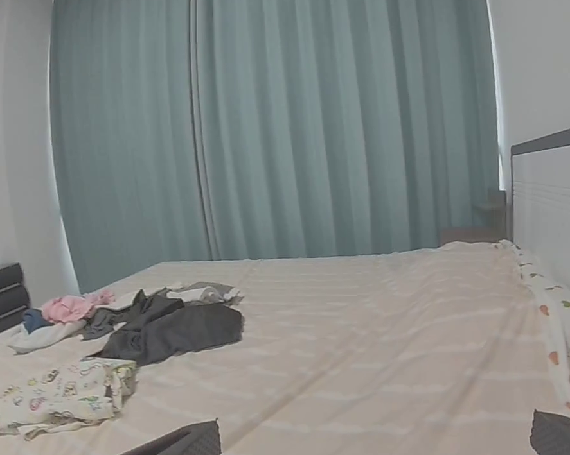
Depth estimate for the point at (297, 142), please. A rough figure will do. 6 ft.
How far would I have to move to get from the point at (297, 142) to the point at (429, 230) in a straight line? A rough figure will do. 3 ft.
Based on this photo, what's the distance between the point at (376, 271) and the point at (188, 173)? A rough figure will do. 5 ft.
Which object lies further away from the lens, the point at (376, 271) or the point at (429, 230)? The point at (429, 230).
